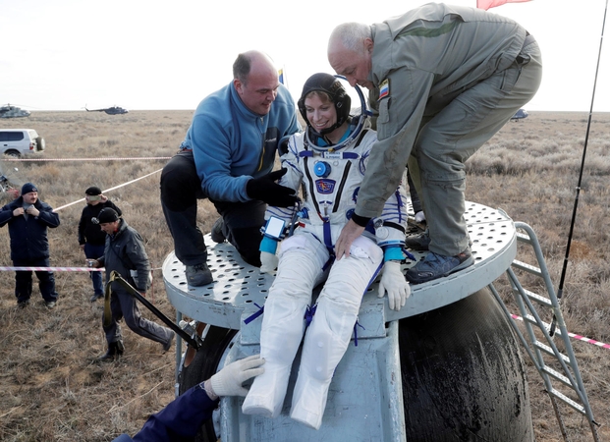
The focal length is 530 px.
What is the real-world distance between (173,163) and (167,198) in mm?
270

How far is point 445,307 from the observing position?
3070 millimetres

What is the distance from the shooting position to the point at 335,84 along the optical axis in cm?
291

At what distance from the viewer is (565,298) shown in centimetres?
696

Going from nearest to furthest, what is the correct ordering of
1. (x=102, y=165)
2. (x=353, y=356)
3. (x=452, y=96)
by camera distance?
(x=353, y=356) < (x=452, y=96) < (x=102, y=165)

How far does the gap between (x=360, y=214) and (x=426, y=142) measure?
538 mm

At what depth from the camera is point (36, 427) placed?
5.04 m

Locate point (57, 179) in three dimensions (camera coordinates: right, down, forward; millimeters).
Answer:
(-8110, -1368, 17250)

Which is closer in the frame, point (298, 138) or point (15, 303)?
point (298, 138)

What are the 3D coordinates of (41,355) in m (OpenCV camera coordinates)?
(-3.21, 1.63, 6.42)

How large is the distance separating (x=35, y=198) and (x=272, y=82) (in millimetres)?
5840

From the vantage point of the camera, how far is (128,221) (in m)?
11.7

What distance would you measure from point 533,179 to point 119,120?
57477 millimetres

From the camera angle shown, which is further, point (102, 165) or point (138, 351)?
point (102, 165)

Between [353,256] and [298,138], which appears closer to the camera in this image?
[353,256]

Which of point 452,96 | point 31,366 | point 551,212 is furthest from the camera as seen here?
point 551,212

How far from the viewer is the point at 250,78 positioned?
3.46 metres

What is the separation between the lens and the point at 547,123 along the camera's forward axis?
50062 millimetres

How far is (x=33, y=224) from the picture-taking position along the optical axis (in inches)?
305

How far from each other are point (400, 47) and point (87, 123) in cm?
5782

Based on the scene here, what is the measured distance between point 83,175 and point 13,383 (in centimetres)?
1293

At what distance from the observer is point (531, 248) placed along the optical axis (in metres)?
9.14

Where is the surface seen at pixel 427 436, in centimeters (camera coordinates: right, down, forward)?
(62, 109, 267)
